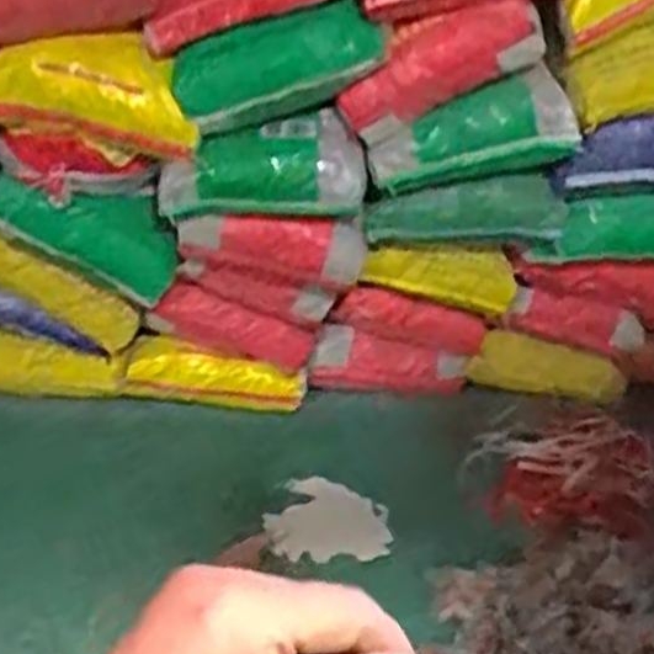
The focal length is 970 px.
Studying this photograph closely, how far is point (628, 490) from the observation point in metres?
1.857

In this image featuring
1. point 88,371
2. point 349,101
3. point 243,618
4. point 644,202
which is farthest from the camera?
point 88,371

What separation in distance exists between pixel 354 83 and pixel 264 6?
0.196 m

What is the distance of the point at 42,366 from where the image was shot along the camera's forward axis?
2099 millimetres

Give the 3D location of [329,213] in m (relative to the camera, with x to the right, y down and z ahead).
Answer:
(0.004, -0.205, 1.754)

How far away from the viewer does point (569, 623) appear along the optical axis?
5.089 feet

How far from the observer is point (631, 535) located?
70.93 inches

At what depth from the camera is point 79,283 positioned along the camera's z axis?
6.391 feet

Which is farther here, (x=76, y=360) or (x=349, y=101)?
(x=76, y=360)

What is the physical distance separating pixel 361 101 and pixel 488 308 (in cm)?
54.2

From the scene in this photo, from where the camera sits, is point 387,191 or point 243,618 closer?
point 243,618

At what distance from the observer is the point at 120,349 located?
2.057 meters

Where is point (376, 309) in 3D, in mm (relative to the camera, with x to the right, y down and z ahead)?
(102, -36, 2004)

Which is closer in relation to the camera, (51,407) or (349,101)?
(349,101)

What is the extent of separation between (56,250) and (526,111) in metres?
0.928

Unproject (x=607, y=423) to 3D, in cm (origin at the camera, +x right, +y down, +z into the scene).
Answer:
(58.9, 20.2, 202.8)

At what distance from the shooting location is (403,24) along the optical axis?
5.155ft

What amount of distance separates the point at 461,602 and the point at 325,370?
66.2 centimetres

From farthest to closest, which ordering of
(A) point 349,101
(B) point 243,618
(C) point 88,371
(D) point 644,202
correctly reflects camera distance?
(C) point 88,371 > (D) point 644,202 > (A) point 349,101 > (B) point 243,618

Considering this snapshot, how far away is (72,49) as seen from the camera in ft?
5.458

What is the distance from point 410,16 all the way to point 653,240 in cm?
70.9

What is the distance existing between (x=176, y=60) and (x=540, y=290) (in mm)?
863

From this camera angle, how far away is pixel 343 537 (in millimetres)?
1834
